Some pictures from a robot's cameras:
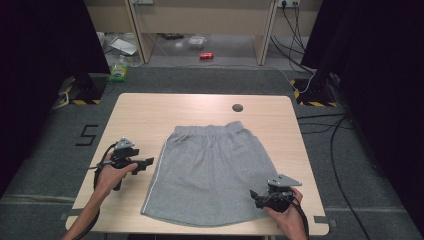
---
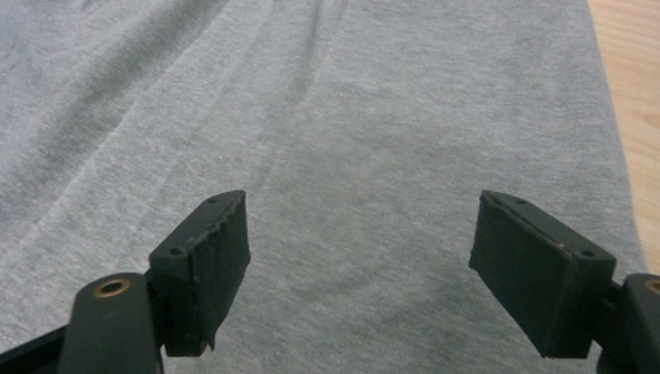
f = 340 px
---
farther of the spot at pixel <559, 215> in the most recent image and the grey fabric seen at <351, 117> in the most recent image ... grey fabric seen at <351, 117> in the most recent image
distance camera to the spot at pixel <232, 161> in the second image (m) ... 0.152
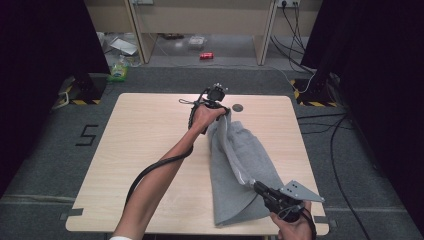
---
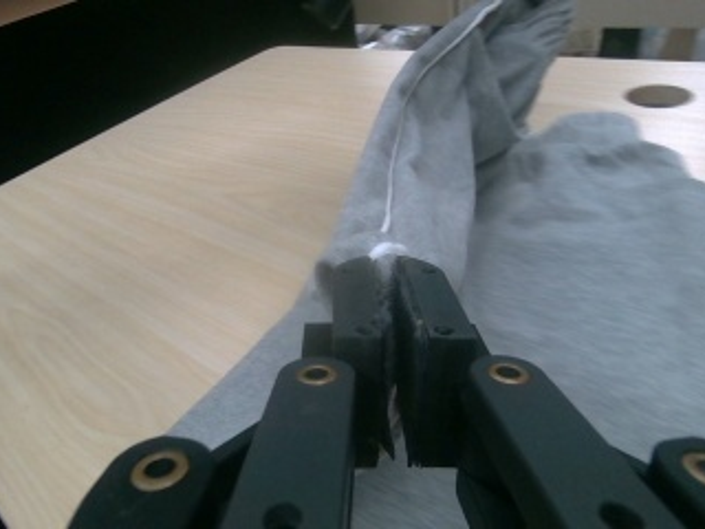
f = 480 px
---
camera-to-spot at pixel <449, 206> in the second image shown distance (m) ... 0.135
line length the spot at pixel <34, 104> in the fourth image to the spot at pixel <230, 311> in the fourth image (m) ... 0.561
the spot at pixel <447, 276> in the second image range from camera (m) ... 0.122
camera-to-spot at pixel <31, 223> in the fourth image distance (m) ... 0.417
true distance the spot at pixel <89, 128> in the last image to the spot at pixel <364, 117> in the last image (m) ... 0.469
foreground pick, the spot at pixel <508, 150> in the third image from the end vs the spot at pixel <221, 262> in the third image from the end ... spot at pixel <221, 262> in the third image from the end
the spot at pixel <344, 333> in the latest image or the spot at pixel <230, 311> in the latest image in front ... spot at pixel <344, 333> in the latest image
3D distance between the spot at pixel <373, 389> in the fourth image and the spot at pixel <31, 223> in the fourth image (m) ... 0.446
